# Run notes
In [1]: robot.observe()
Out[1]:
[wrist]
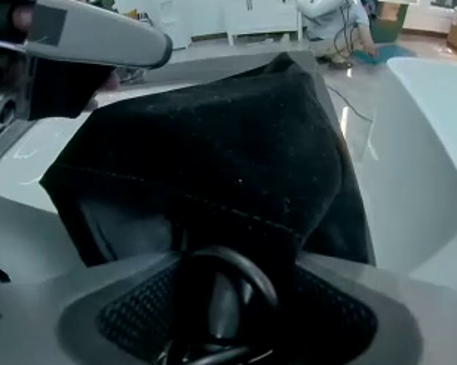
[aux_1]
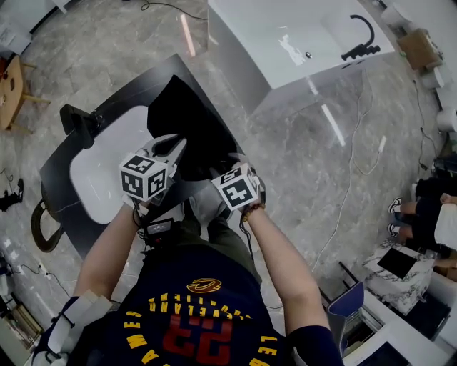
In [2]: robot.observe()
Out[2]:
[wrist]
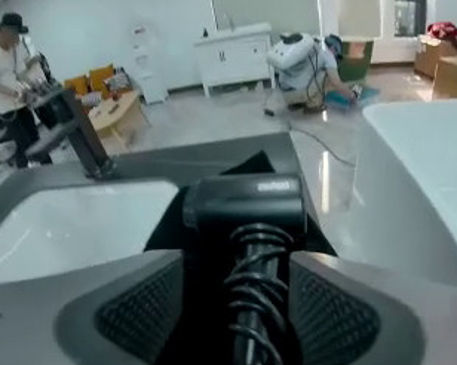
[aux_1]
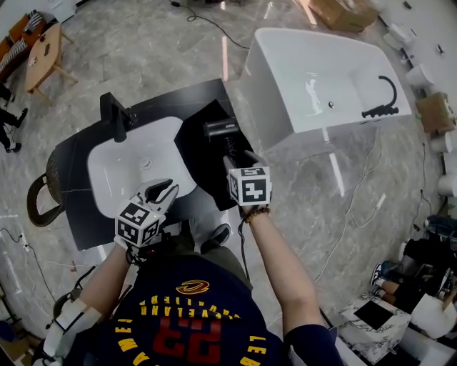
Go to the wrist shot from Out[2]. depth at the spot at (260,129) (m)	2.07
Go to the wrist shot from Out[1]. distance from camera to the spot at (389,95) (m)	0.71
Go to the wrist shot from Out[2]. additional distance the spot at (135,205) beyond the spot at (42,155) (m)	0.12
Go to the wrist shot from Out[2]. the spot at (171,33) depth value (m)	2.80
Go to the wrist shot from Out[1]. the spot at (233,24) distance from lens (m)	2.52
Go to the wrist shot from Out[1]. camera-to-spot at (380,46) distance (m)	2.12
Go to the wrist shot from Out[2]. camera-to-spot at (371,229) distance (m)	0.85
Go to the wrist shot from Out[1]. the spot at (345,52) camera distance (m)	1.69
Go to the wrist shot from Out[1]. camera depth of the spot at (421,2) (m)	1.91
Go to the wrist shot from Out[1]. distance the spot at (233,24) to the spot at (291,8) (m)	0.80
